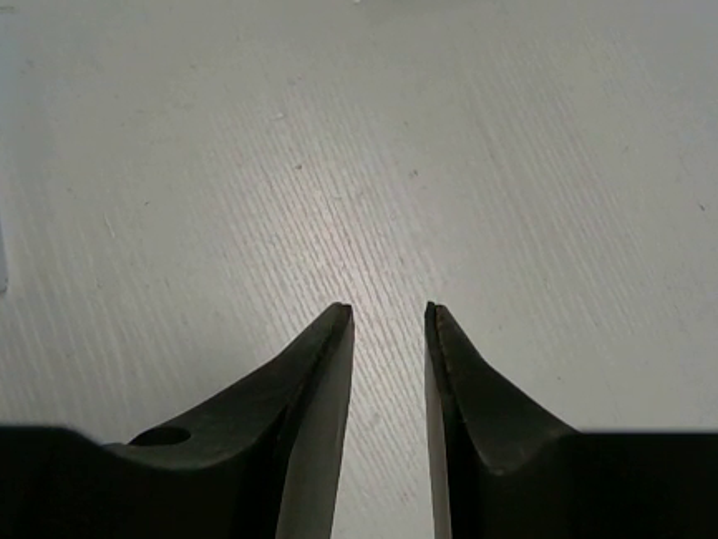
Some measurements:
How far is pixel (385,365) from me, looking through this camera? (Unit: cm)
28.6

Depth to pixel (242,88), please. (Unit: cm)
29.6

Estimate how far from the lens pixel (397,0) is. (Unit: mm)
318

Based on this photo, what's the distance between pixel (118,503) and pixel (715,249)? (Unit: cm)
34.9

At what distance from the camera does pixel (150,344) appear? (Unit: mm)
271

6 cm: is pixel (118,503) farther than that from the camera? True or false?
false

